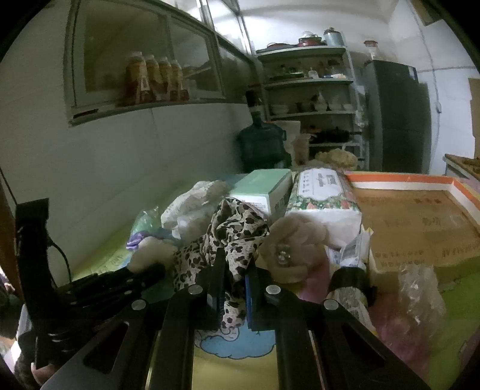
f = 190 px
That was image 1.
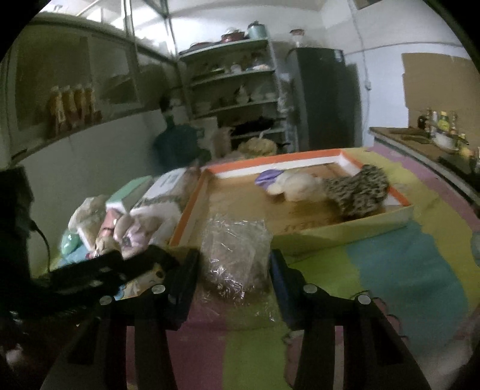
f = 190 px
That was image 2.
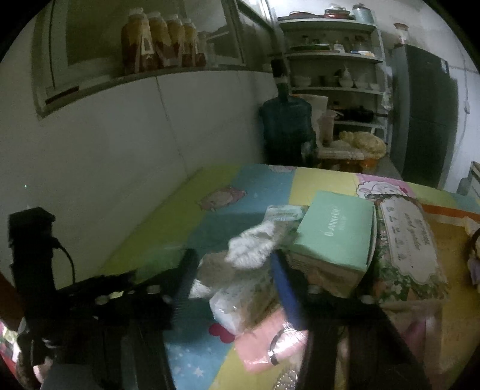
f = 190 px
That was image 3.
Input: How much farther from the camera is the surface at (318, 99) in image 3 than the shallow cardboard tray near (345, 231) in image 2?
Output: 79.8 cm
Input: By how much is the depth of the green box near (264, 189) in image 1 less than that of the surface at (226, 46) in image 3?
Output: 47.5 cm
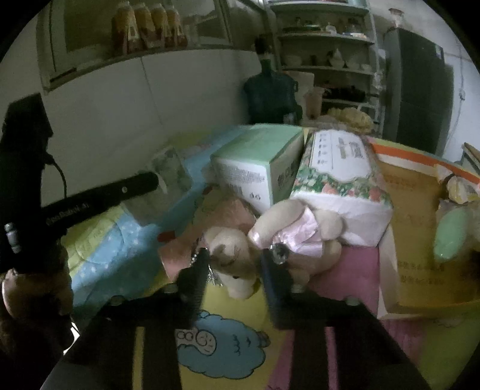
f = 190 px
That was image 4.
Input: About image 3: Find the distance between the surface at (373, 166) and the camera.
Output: 72.7 cm
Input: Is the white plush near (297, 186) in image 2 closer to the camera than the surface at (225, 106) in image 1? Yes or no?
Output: Yes
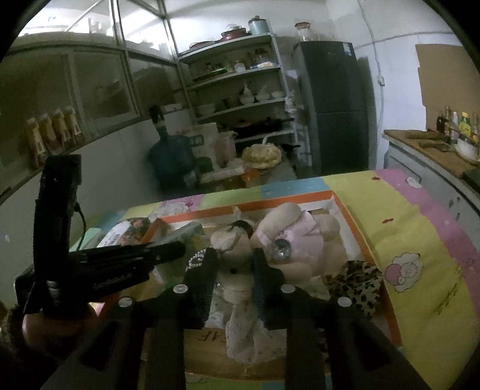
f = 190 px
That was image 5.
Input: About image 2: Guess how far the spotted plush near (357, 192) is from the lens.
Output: 21.0 cm
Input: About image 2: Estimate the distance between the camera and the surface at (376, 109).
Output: 129.9 cm
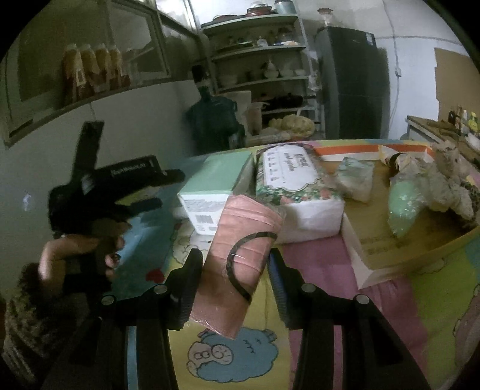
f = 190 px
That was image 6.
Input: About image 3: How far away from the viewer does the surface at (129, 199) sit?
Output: 30.2 cm
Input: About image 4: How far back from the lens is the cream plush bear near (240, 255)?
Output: 11.9 cm
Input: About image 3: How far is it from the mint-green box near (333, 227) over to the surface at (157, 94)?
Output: 40.0 cm
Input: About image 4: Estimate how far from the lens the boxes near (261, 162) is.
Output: 14.5 cm
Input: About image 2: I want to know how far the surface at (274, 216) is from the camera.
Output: 25.0 cm
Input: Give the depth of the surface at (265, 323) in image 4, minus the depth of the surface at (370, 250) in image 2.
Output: -4.7 cm
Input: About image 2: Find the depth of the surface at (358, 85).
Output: 139.9 cm
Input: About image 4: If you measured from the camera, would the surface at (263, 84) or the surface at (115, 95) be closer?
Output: The surface at (115, 95)
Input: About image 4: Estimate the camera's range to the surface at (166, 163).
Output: 17.5 cm
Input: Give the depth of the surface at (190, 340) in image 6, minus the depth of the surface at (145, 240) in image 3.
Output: -15.5 cm
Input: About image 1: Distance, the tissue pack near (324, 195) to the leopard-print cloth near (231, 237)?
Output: 12.8 cm
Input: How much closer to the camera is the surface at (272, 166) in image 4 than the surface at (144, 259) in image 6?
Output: 7.5 cm
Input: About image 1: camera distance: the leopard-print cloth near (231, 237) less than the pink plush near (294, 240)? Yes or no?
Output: Yes
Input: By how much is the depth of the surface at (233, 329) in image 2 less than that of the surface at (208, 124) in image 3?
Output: 36.7 cm
